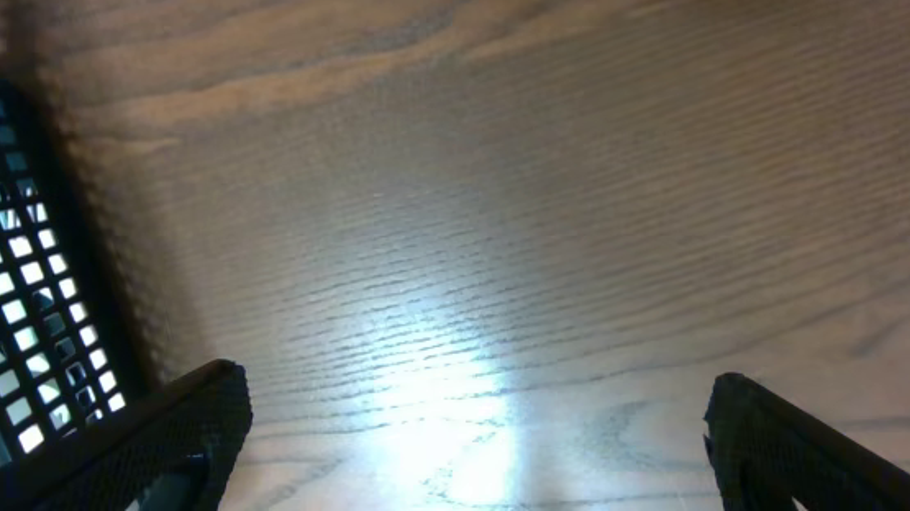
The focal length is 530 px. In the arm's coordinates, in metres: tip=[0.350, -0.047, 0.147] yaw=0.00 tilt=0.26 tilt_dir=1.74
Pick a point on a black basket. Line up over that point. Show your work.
Black basket: pixel (46, 364)
Going straight down, the gripper lands at: (491, 231)
Gap right in the image ≈ -0.187 m
Gap up in the image ≈ -0.052 m
Image right, in the arm's axes = (cos(yaw), sin(yaw)) = (cos(0.00), sin(0.00)) = (1.000, 0.000)
Image up, in the arm's axes = (-sin(yaw), cos(yaw)) = (0.000, 1.000)
Move = gap right × image right + gap up × image up = -0.187 × (1.000, 0.000) + (-0.052) × (0.000, 1.000) = (-0.187, -0.052) m
Goal = tip + move = (0.350, -0.047) + (-0.187, -0.052) = (0.163, -0.099) m
Distance to move = √((-0.187)² + (-0.052)²) = 0.194 m
Lined up before moving (within 0.02 m)? 0.194 ≥ 0.02, so no
